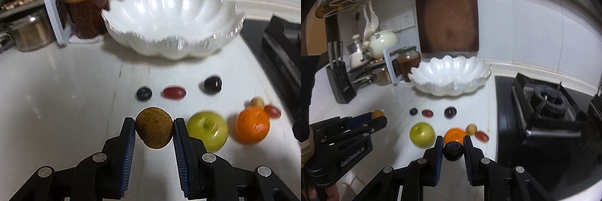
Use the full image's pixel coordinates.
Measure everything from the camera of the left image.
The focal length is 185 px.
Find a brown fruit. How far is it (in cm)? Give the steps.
Position in the image: (154, 127)
Edges: (141, 110), (168, 143)
Apparent span = √((168 − 141)² + (143 − 110)²) = 43 px
True span ≈ 2.8 cm
Distance = focal length × true span / apparent span = 185 × 2.8 / 43 = 12.0 cm
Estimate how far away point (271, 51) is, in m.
0.335
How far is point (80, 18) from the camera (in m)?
0.361
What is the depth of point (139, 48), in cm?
28.4
